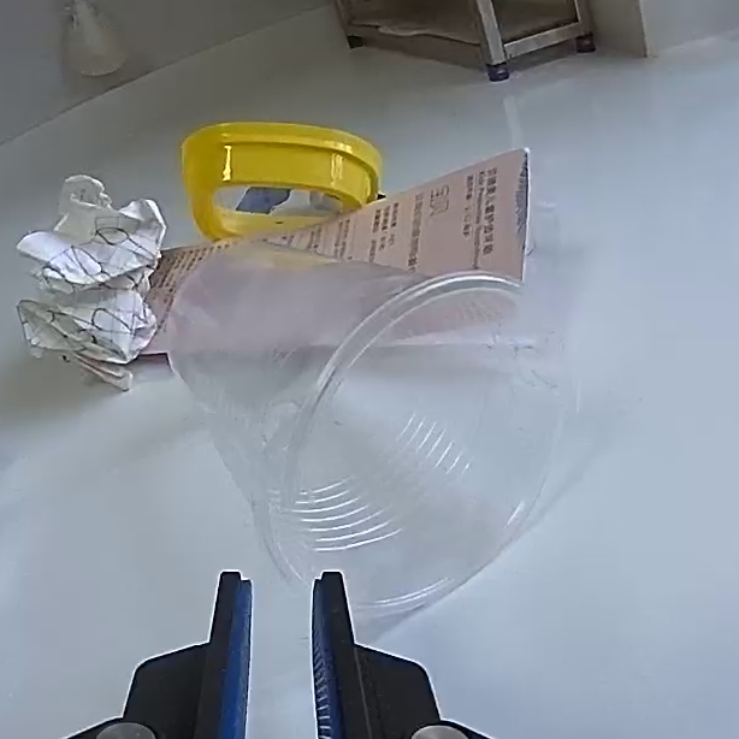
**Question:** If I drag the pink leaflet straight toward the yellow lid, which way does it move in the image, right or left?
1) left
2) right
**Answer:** 1

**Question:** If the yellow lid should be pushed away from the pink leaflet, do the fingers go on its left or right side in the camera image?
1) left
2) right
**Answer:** 2

